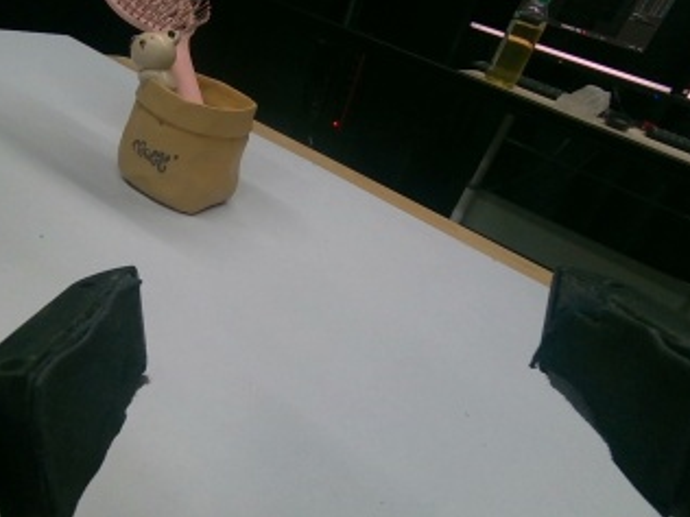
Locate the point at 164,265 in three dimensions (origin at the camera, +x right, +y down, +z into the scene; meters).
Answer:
(-0.103, 0.004, 0.262)

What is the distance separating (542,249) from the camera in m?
1.74

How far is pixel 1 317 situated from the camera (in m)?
0.19

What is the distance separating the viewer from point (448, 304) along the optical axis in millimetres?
339

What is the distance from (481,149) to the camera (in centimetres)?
164.2

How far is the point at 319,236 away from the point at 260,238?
52 mm

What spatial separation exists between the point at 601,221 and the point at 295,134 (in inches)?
43.59

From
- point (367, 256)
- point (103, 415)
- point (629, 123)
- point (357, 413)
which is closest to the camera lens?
point (103, 415)

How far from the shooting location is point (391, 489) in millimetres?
194

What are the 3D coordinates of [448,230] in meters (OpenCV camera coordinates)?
(0.110, -0.031, 0.524)

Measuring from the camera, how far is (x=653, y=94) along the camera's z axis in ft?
4.68

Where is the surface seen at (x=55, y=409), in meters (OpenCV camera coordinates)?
(-0.037, 0.019, 0.058)

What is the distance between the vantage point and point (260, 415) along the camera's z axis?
20.0cm

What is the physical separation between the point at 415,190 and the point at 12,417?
1782 mm

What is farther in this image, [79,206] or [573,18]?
[573,18]

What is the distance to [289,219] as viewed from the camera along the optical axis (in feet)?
1.20

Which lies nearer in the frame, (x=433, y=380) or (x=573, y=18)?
(x=433, y=380)

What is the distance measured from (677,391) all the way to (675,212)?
5.744 ft

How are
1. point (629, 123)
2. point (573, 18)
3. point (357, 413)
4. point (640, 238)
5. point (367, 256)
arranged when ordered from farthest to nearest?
1. point (640, 238)
2. point (573, 18)
3. point (629, 123)
4. point (367, 256)
5. point (357, 413)

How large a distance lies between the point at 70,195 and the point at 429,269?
0.26 m

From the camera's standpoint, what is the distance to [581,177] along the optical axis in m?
1.62

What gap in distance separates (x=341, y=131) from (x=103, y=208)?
166.5cm

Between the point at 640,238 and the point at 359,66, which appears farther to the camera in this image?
the point at 359,66
